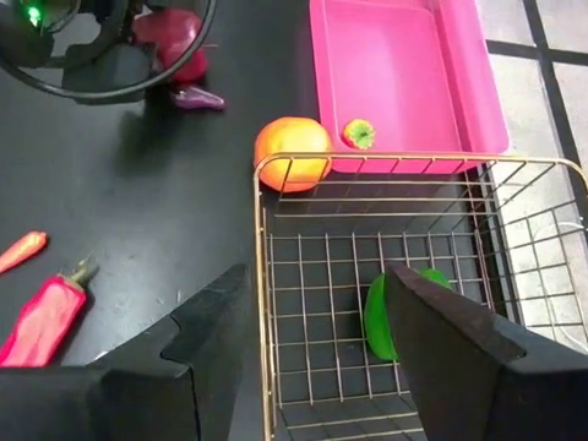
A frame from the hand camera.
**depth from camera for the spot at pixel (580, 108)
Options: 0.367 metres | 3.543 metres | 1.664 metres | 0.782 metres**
1.664 metres

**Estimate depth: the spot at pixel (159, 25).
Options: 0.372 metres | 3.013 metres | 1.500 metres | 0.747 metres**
0.372 metres

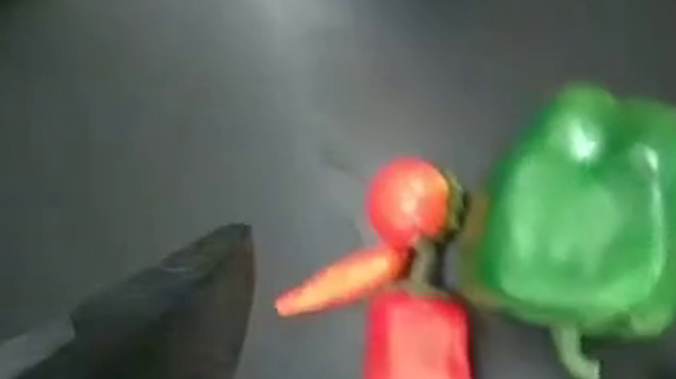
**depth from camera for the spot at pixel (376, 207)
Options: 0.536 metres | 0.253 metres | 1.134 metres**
0.253 metres

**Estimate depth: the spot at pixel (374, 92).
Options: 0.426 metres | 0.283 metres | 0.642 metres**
0.283 metres

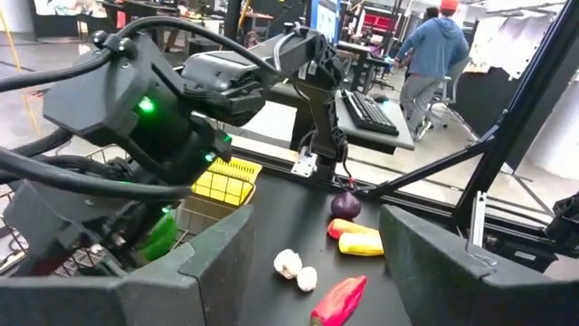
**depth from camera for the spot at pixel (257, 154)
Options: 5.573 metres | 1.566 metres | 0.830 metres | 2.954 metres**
0.830 metres

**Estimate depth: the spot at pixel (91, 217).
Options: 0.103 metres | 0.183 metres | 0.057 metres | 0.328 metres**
0.183 metres

